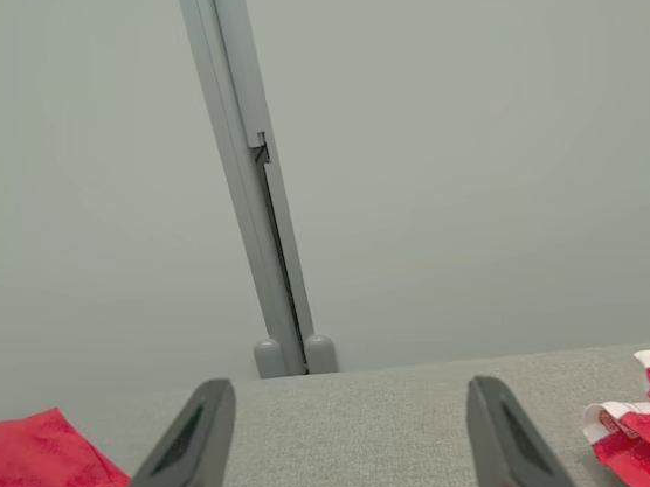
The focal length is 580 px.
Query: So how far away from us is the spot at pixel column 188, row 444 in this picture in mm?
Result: 87 mm
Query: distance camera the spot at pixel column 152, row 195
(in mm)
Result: 722 mm
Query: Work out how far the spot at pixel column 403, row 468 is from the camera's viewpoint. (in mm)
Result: 292 mm
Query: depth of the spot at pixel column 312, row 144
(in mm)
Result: 679 mm
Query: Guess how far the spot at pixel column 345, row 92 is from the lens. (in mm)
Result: 660 mm
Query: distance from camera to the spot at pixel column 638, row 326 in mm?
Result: 697 mm
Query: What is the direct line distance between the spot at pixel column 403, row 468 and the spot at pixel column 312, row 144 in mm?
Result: 454 mm
